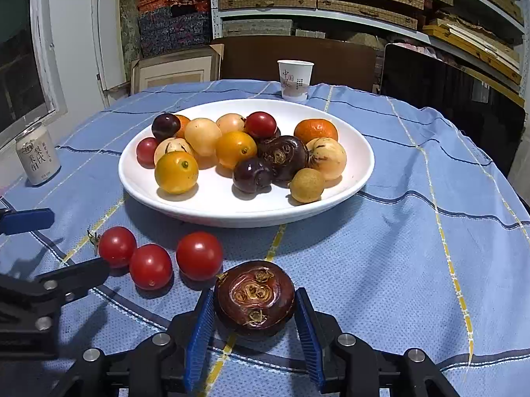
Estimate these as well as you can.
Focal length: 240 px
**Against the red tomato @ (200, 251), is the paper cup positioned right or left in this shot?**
right

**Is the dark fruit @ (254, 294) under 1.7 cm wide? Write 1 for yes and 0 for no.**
0

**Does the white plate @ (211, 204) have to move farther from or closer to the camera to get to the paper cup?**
farther

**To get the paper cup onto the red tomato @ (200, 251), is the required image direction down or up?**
down

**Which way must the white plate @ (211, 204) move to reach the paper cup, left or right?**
right

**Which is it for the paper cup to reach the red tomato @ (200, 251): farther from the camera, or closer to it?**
closer

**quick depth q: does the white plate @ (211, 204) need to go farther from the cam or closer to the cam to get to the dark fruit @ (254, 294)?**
closer

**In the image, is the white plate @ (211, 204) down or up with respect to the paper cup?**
down

